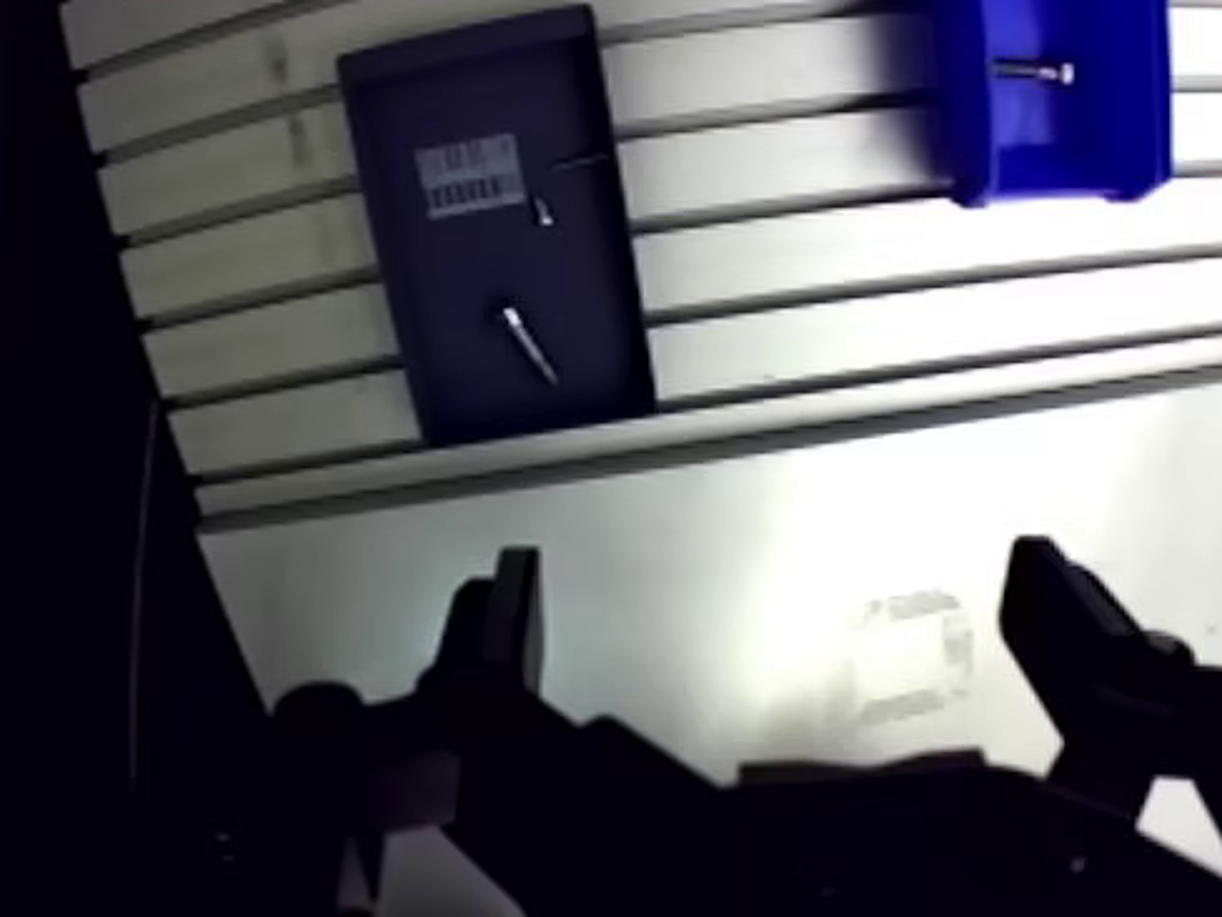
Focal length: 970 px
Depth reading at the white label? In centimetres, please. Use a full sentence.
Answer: The photo places the white label at a depth of 46.7 centimeters.
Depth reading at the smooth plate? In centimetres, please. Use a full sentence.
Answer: The photo places the smooth plate at a depth of 53.8 centimeters.
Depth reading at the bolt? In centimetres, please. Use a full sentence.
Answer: The photo places the bolt at a depth of 49.5 centimeters.
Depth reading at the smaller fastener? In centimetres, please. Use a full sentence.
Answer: The photo places the smaller fastener at a depth of 47.2 centimeters.
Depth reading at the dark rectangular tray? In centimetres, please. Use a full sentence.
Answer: The photo places the dark rectangular tray at a depth of 50.0 centimeters.
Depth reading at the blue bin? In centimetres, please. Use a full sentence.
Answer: The photo places the blue bin at a depth of 40.0 centimeters.
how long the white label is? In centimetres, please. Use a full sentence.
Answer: Along its longest axis, the white label measures 5.1 centimeters.
